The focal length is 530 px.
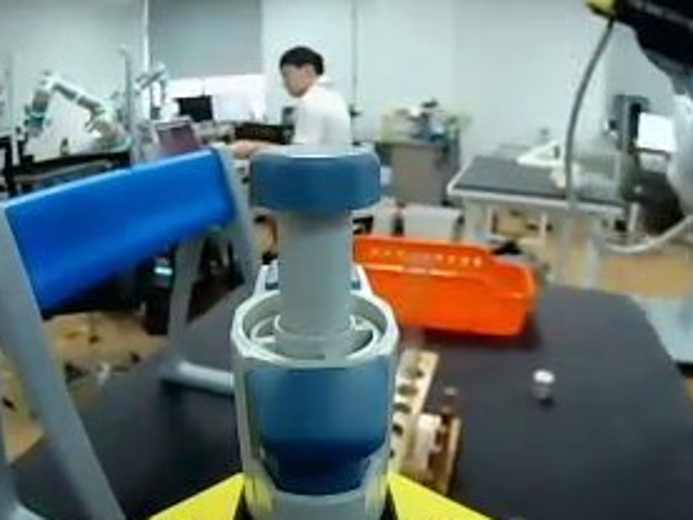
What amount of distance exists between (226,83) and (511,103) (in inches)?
128.21

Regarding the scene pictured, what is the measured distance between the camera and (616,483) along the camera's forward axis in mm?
422

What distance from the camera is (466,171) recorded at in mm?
2422

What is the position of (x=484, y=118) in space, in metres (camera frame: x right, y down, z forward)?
(1.409, -1.440, 5.171)

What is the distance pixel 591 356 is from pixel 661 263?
3.826 m

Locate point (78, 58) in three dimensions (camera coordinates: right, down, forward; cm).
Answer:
(-296.9, -231.1, 514.1)

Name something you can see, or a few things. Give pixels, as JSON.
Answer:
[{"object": "upright pipette", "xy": [311, 381]}]

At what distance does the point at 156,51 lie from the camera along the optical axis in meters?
6.099

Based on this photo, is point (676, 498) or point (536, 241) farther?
point (536, 241)

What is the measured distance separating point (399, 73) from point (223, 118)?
217.6 centimetres

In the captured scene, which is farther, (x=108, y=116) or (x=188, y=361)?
(x=108, y=116)

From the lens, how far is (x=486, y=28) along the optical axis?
16.235 ft

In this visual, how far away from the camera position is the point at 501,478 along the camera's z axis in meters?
0.440

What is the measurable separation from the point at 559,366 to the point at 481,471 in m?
0.250

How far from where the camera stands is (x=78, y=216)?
0.310 metres

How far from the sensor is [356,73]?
217.31 inches

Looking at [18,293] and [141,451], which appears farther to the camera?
[141,451]

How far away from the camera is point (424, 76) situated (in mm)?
5172
